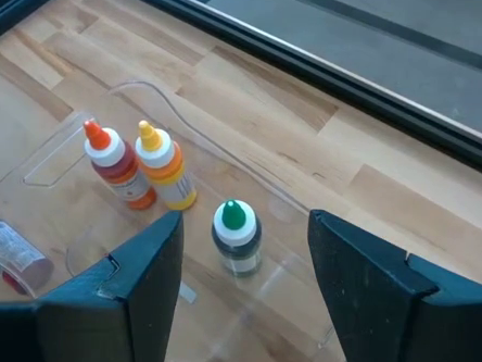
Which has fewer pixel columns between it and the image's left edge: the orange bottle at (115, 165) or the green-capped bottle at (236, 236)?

the orange bottle

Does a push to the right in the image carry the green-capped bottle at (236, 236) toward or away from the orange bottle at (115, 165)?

away from

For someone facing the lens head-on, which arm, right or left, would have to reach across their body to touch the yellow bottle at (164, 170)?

left

